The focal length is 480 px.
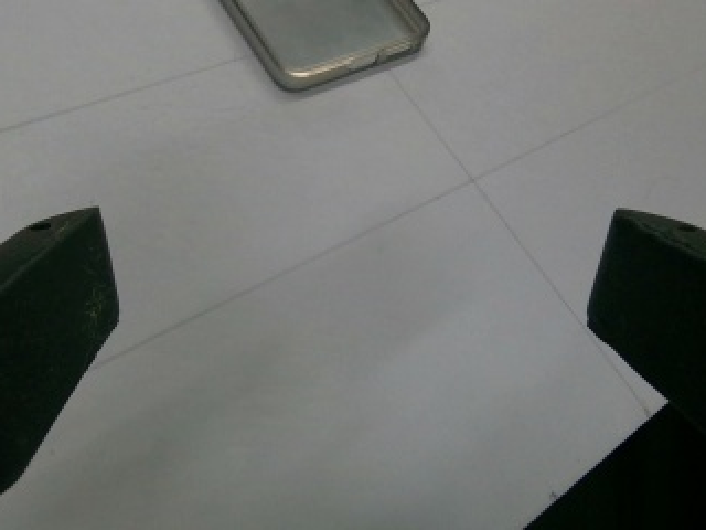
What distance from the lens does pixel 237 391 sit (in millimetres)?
144

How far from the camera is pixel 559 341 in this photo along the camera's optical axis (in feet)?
0.59

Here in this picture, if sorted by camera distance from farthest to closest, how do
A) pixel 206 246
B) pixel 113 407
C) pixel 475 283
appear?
pixel 475 283 → pixel 206 246 → pixel 113 407

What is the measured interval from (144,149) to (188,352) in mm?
78

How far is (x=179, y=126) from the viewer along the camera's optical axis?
17.6 centimetres

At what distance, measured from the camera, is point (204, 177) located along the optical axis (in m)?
0.17

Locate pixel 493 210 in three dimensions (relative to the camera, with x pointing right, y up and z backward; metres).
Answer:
(0.056, 0.022, -0.197)

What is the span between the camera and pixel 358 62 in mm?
207

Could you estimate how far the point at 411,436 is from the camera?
0.15m

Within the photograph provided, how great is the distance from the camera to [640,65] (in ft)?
0.84

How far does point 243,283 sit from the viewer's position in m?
0.16

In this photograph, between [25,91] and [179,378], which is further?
[25,91]

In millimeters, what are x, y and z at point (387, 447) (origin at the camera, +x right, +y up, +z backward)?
(10, -56, -149)

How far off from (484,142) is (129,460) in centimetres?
18.0

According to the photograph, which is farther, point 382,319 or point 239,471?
point 382,319

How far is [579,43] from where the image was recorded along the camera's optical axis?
0.25 meters

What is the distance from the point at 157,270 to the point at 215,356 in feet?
0.11

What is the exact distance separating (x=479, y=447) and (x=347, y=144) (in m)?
0.12

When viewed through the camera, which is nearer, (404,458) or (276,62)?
(404,458)

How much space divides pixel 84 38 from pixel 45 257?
0.16 metres

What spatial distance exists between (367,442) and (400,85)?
0.15 metres

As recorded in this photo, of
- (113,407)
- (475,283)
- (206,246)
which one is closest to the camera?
(113,407)

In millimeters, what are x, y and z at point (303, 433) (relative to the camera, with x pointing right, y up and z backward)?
(-15, -51, -144)
